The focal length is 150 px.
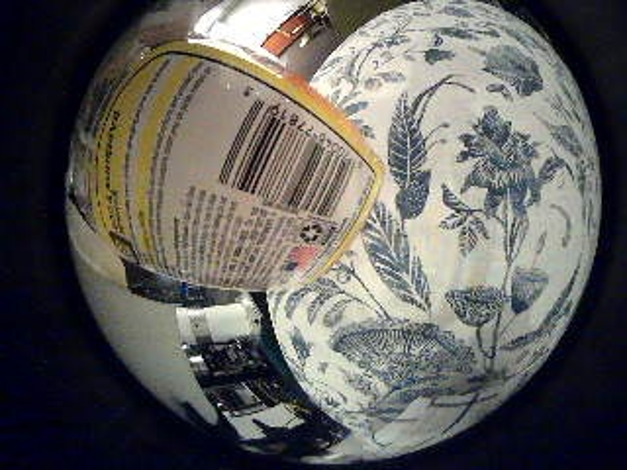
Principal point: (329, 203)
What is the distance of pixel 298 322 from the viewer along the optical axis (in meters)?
0.133

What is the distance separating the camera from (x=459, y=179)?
8.1 centimetres

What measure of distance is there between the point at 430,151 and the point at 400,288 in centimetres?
10.4

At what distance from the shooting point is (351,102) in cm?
15.2

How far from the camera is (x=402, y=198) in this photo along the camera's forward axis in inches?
4.08

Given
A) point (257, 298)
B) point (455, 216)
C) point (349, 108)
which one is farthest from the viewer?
point (257, 298)

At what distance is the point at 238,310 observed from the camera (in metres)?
0.286

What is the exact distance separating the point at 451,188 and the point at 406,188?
0.033 metres

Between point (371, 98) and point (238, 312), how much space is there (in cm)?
53.0

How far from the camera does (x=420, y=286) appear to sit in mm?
82

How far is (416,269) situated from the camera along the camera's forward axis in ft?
0.284

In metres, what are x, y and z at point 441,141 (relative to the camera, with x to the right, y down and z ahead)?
(0.082, -0.041, 0.092)

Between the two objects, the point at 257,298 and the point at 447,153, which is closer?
the point at 447,153

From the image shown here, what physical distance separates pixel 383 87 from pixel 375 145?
75mm

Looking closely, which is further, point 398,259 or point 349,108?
point 349,108

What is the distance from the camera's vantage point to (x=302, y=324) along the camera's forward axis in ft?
0.423

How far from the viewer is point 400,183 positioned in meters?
0.107

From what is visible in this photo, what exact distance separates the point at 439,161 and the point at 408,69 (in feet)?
0.388

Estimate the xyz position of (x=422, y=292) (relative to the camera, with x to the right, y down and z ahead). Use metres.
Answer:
(0.061, 0.066, 0.079)

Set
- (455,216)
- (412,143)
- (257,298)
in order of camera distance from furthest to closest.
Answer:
(257,298)
(412,143)
(455,216)

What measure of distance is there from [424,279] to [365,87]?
0.196m

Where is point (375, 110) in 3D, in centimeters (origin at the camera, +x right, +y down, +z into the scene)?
(4.2, -8.6, 13.2)
